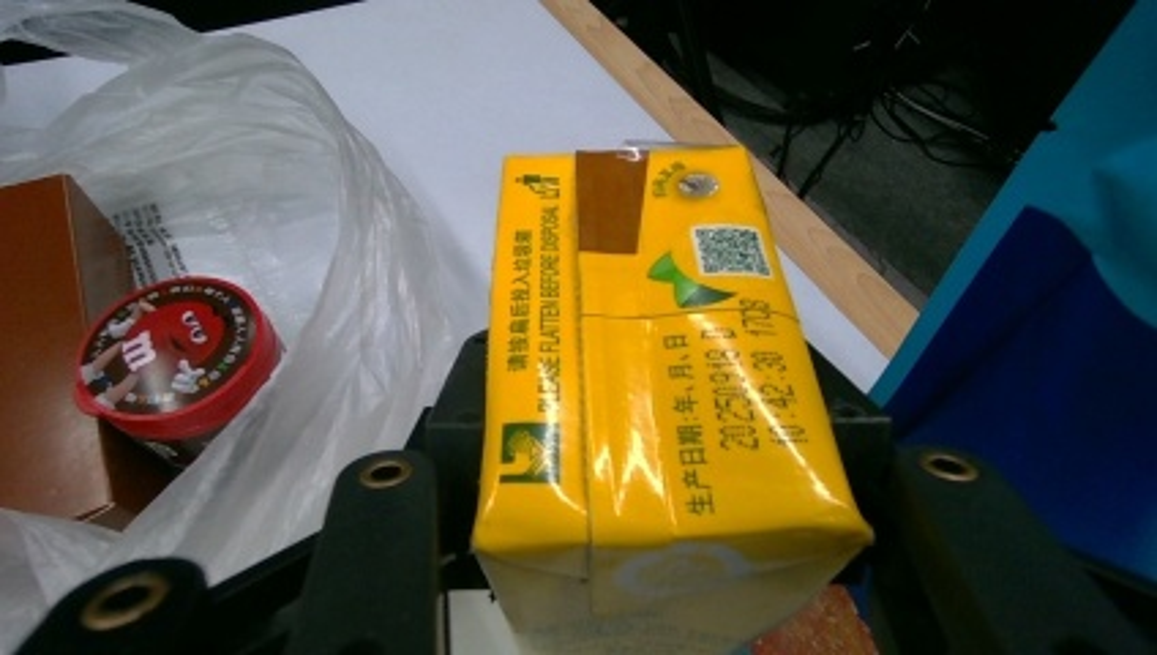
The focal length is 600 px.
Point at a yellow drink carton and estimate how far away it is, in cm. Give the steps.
Pixel: (661, 397)
Opposite edges: (487, 399), (822, 399)
Apparent size = 822 - 487 = 335 px
Physical size: about 4.0 cm
Depth = focal length * physical size / apparent size = 600 * 4.0 / 335 = 7.2 cm
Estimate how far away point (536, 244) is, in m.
0.08
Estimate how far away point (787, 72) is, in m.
1.54
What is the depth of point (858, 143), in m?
1.54
